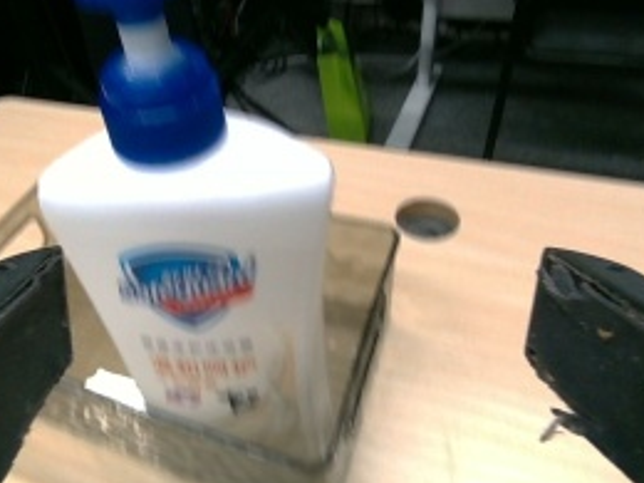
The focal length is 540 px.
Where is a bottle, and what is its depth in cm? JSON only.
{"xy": [184, 201], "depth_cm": 15.8}
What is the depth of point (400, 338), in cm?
35.4
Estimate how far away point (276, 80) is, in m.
1.99
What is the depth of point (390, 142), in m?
1.56
